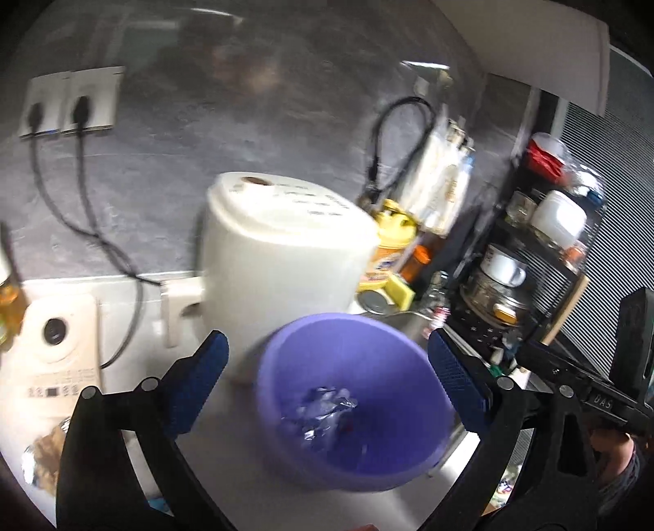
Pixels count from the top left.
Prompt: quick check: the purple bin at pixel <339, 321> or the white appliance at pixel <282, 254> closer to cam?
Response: white appliance

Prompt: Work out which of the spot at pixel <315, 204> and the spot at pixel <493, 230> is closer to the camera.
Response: spot at pixel <315, 204>

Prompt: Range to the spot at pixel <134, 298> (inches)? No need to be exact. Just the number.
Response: 14

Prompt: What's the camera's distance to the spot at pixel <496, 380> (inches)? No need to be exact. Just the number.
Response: 3

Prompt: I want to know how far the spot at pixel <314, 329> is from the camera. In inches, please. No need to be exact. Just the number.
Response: 10

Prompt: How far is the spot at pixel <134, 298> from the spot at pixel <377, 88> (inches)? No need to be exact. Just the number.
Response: 24

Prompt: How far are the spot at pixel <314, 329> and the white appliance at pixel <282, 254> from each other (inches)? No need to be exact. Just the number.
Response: 4

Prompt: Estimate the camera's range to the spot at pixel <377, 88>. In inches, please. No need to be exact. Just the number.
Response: 16

